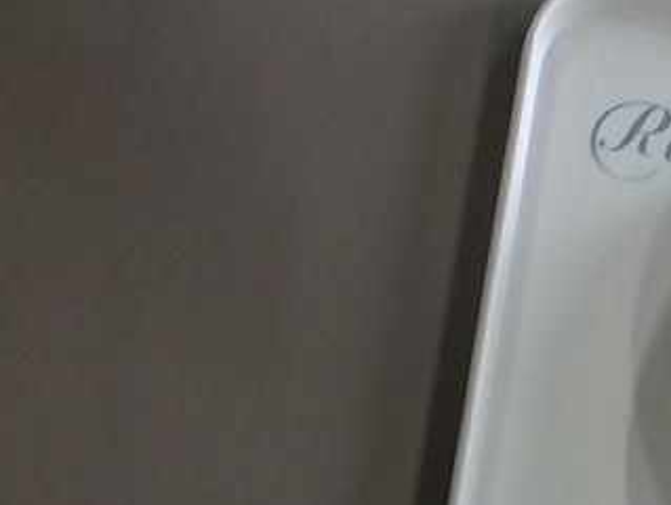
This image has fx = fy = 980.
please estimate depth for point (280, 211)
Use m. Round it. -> ~0.28m
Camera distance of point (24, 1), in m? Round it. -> ~0.27m
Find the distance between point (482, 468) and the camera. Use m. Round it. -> ~0.27m
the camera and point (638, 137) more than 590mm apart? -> no
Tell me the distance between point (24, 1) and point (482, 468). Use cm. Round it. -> ~18cm
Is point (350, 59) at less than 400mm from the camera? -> yes
